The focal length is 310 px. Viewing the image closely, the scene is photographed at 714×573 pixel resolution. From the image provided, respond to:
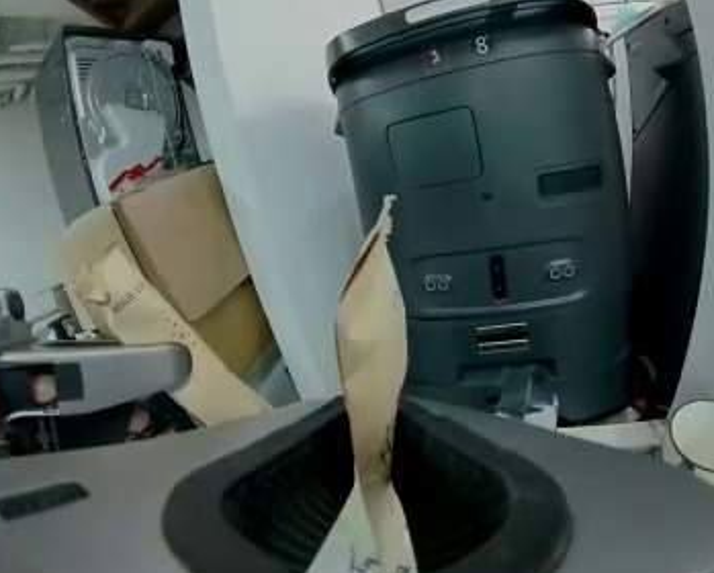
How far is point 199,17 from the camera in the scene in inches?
17.30

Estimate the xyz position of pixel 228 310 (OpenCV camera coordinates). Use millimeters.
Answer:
(-278, 55, 648)

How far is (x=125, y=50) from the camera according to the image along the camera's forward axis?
3.100ft

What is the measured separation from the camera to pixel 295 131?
0.669 m

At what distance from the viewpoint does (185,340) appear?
182 mm

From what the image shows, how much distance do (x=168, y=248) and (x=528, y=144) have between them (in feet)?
2.124

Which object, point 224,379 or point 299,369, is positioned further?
point 299,369

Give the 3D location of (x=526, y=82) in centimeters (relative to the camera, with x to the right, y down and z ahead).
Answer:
(26.9, -31.7, 38.0)

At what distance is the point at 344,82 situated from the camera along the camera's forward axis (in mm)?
504

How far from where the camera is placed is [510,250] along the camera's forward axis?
1.659 feet

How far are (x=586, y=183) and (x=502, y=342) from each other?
1.120 ft

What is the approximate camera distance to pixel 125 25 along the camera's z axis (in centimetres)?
124.5

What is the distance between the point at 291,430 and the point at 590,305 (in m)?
0.616

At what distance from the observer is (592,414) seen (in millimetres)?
599

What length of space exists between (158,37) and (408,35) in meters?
1.487

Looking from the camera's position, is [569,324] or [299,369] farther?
[299,369]

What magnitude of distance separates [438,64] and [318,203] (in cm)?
44.1

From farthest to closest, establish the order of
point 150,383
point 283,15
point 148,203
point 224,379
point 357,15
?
point 357,15 > point 283,15 > point 148,203 > point 224,379 > point 150,383

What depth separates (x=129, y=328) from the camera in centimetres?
16.0

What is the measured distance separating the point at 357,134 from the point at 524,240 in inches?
14.49

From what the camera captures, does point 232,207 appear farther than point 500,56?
Yes

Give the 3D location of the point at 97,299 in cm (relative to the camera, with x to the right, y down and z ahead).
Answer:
(-14.8, 1.2, 14.9)

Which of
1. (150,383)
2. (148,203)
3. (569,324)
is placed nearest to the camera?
(150,383)
